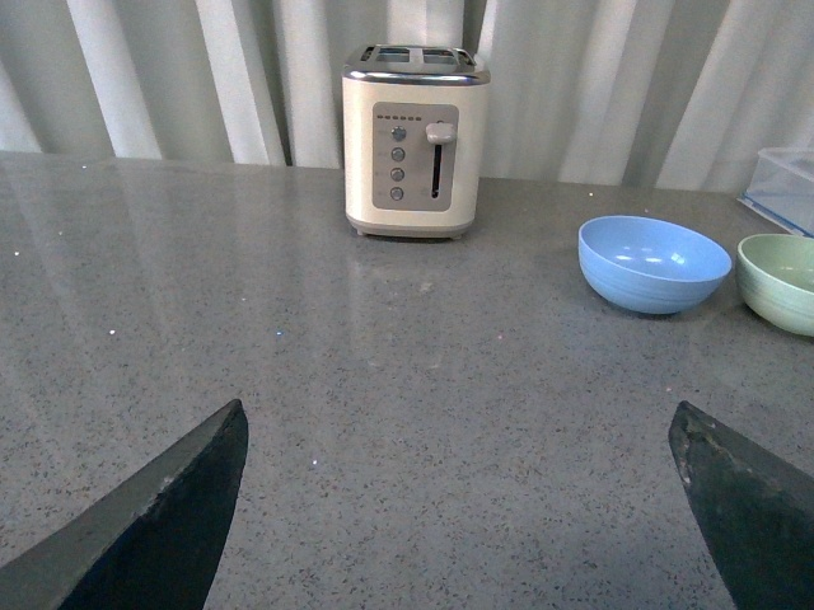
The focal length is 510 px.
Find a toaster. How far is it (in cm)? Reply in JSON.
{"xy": [416, 141], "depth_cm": 50.9}
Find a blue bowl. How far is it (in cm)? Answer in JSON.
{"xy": [655, 263], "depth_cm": 51.9}
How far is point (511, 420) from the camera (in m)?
0.348
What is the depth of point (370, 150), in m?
0.516
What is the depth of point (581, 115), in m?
0.723
